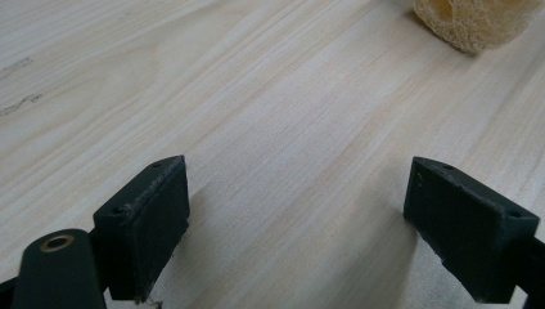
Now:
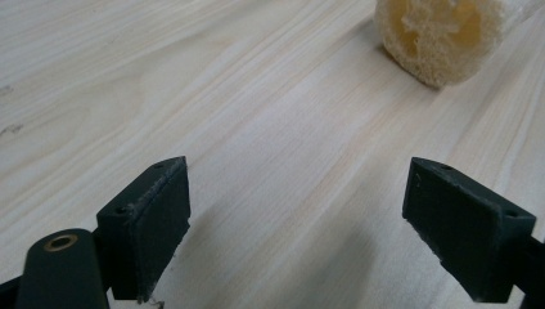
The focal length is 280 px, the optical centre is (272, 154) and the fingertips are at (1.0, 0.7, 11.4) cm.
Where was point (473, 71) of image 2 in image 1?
[519, 29]
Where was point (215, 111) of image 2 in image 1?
[232, 80]
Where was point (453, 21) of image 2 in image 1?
out of view
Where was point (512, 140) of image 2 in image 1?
out of view
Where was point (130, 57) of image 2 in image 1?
[146, 27]
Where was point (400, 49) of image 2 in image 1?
[432, 12]
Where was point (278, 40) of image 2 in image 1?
[298, 8]
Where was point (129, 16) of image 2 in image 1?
out of view
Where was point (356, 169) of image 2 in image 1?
[382, 139]
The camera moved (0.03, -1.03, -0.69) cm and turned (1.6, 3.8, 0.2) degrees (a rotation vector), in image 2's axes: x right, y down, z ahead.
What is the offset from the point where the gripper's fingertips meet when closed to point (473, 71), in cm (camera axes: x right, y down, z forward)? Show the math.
Match in image 1: (519, 29)
Lens distortion: small
Corrected for the turn = (519, 29) rotated by (-1.6, -3.8, -0.2) degrees = (485, 44)
Disparity in y = 44 - 71 = -27 px
Pixels from centre = 44 - 154 = -110 px
Depth = (focal length * move down - pixels from centre * move ahead) / disparity = (280 * (-1.03) - (-110) * (-0.69)) / (-27) = (-288.4 - 75.9) / (-27) = -364.3 / (-27) = 13.5 cm
Right of the camera = (x - centre x) * depth / focal length = (473 - 272) * 13.5 / 280 = 9.7 cm
Down from the camera = (y - centre y) * depth / focal length = (71 - 154) * 13.5 / 280 = -4.0 cm
Offset = (right, down, depth) - fingertips = (9.7, -4.0, 13.5) - (1.0, 0.7, 11.4) = (8.7, -4.7, 2.1) cm
Is that point where the fingertips would close? no
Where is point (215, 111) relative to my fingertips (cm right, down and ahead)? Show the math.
Match in image 1: (232, 80)
Lens distortion: small
Corrected for the turn = (232, 80) rotated by (-1.6, -3.8, -0.2) degrees = (213, 88)
Disparity in y = 88 - 111 = -23 px
Pixels from centre = 88 - 154 = -66 px
Depth = (focal length * move down - pixels from centre * move ahead) / disparity = (280 * (-1.03) - (-66) * (-0.69)) / (-23) = (-288.4 - 45.54) / (-23) = -333.94 / (-23) = 14.5 cm
Right of the camera = (x - centre x) * depth / focal length = (215 - 272) * 14.5 / 280 = -3.0 cm
Down from the camera = (y - centre y) * depth / focal length = (111 - 154) * 14.5 / 280 = -2.2 cm
Offset = (right, down, depth) - fingertips = (-3.0, -2.2, 14.5) - (1.0, 0.7, 11.4) = (-4.0, -2.9, 3.1) cm
Is that point where the fingertips would close? no
